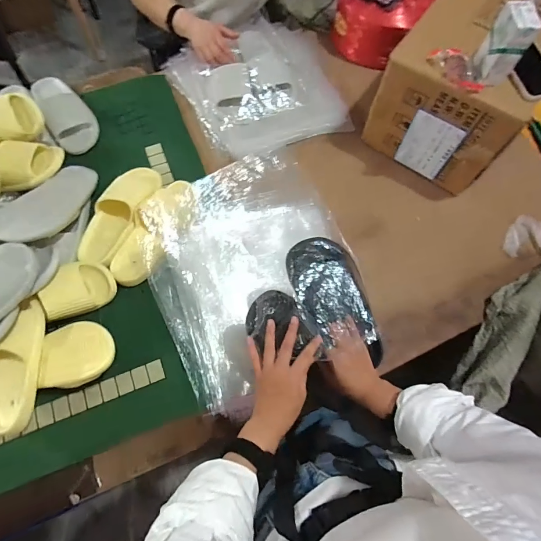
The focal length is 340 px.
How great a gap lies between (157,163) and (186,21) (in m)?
0.374

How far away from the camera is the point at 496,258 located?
75.9 centimetres

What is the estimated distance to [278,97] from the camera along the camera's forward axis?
0.856 meters

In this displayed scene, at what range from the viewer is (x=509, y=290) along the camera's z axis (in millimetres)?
717

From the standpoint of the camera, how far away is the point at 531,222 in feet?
2.508

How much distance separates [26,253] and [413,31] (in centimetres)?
82.7

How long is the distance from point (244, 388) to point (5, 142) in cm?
70.1

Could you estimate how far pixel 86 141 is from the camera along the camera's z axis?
82.3cm

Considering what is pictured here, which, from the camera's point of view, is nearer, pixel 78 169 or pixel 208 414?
pixel 208 414

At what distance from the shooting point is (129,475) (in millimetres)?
602

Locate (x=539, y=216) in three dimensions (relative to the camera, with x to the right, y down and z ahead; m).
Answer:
(0.656, -0.130, 0.836)

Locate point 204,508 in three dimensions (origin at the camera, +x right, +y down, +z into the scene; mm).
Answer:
(-68, 245, 344)

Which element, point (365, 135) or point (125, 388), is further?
point (365, 135)

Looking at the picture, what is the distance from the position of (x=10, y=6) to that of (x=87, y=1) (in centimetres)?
32.2

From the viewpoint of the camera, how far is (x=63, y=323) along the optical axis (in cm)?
66.1

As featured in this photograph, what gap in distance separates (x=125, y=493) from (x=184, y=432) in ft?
2.314

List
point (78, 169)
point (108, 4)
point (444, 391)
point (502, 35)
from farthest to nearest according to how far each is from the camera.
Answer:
point (108, 4) → point (78, 169) → point (502, 35) → point (444, 391)

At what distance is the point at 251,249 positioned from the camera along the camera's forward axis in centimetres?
75.3

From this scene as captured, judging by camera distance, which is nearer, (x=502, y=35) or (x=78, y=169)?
(x=502, y=35)

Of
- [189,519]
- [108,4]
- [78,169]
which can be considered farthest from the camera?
[108,4]

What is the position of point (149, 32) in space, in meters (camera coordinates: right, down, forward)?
(-0.379, -0.745, 1.110)

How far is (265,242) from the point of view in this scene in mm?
761

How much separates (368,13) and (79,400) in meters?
1.105
